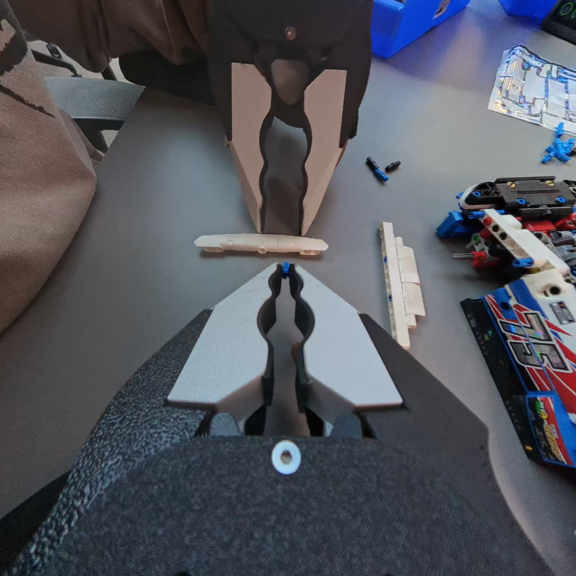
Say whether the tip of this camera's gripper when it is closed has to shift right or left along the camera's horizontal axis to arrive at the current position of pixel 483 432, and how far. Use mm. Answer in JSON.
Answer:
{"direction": "right", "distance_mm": 115}

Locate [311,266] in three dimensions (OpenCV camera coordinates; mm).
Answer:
(18, -16, 185)

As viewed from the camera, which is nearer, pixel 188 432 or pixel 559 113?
pixel 188 432

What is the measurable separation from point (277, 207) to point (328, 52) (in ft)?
0.332

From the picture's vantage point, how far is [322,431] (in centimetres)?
13.9

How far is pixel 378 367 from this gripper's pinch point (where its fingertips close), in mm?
93

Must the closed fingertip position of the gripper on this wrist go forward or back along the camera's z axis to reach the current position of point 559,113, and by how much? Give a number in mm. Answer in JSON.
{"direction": "forward", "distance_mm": 135}

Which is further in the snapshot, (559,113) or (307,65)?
(559,113)

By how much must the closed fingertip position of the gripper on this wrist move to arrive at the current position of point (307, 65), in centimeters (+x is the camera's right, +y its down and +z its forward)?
(1.3, -13.3, 0.8)

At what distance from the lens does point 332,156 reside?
6.31 inches

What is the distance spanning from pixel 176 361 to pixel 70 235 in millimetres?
170

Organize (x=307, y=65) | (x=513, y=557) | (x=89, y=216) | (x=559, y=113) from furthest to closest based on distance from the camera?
1. (x=559, y=113)
2. (x=89, y=216)
3. (x=307, y=65)
4. (x=513, y=557)

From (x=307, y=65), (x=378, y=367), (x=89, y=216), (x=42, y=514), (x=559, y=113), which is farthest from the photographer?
(x=559, y=113)

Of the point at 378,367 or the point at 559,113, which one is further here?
the point at 559,113

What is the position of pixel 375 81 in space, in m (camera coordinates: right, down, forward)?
(0.108, -0.255, 0.298)

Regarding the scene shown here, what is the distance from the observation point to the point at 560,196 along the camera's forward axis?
180 millimetres

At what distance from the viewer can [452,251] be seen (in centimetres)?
19.8

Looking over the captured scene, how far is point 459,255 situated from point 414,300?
0.049 m

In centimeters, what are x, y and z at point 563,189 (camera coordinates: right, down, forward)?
(20.8, -7.4, 18.3)

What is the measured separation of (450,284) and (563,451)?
0.352ft

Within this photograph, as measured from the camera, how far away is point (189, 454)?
5.0cm

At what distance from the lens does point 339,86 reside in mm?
147

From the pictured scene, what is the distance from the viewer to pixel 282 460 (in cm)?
5.2

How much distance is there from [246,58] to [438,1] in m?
0.370

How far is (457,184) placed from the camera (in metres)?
0.231

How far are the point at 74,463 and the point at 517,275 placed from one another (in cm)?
29.3

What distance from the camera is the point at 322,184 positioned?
6.66 inches
